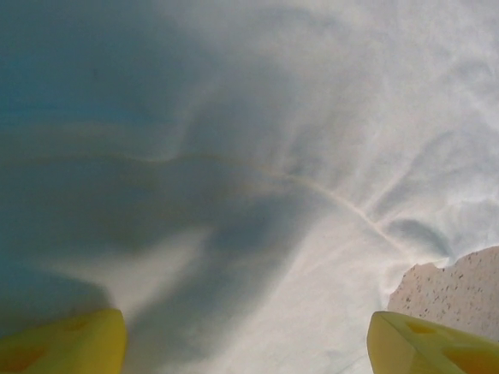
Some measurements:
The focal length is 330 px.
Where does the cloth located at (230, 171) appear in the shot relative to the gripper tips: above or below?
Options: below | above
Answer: above
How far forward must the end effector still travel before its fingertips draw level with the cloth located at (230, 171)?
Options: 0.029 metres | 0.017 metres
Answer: 0.029 metres
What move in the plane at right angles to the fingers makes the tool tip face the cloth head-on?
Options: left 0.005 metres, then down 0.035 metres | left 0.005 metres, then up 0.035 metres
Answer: left 0.005 metres, then up 0.035 metres
